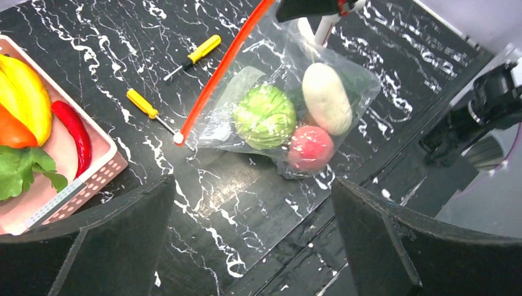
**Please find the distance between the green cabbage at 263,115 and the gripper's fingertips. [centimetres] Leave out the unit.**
26.5

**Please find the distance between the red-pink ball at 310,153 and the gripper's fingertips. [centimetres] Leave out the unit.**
26.8

